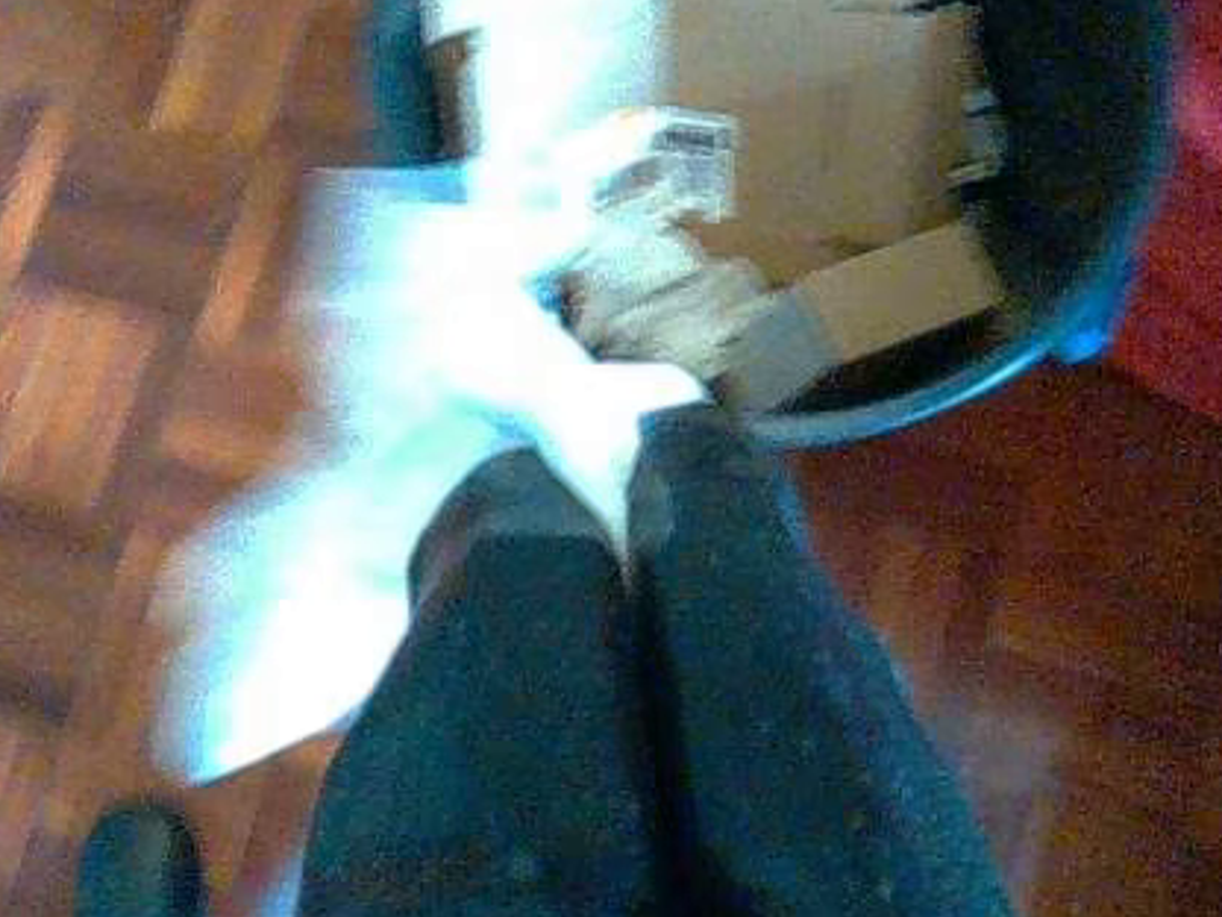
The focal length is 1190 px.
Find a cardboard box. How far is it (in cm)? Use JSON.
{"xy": [865, 307], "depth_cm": 49.0}
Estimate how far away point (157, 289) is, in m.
0.746
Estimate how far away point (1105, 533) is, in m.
0.681
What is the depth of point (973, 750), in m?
0.667
